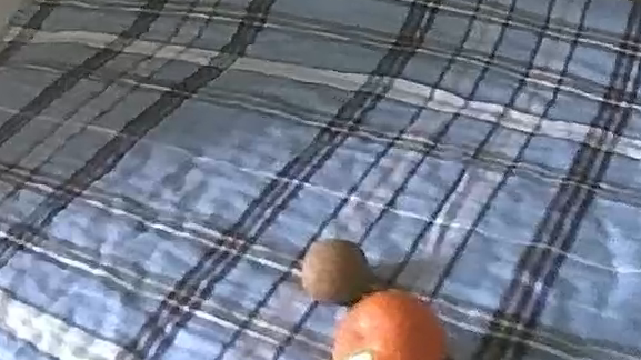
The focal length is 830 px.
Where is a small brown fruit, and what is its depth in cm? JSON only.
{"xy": [332, 270], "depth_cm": 31.4}
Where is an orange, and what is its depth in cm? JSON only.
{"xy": [388, 350], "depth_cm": 26.4}
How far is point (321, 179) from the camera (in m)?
0.39
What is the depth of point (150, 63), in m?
0.49
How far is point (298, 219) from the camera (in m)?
0.36
